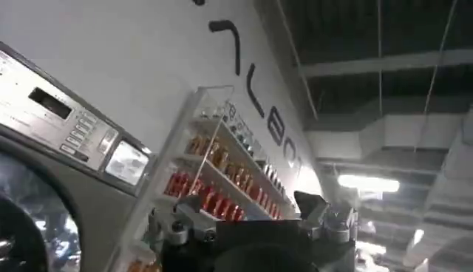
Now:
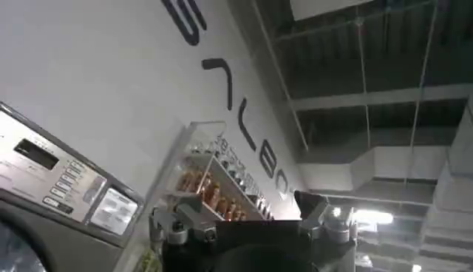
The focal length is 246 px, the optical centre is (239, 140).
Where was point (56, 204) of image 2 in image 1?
[72, 152]
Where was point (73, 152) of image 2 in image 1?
[85, 104]
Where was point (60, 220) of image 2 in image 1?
[78, 167]
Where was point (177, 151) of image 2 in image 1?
[185, 116]
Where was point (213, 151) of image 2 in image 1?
[221, 115]
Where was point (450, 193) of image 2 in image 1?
[460, 162]
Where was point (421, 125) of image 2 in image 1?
[437, 93]
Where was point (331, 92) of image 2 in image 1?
[344, 57]
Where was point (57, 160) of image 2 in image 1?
[70, 110]
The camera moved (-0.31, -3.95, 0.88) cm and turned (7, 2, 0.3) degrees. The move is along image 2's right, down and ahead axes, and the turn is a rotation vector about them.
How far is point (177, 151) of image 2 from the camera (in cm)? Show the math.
Same point in image 1: (185, 116)
Lens distortion: small
Without the rotation = (185, 116) rotated by (-7, -2, -0.3) degrees = (176, 146)
Shift in y = 146 - 151 = -5 px, too small to triangulate
Depth by eye ≈ 198.4 cm
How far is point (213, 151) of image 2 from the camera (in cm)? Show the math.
Same point in image 1: (221, 115)
Lens distortion: small
Without the rotation = (221, 115) rotated by (-7, -2, -0.3) degrees = (212, 145)
Shift in y = 145 - 151 = -6 px, too small to triangulate
Depth by eye ≈ 179.9 cm
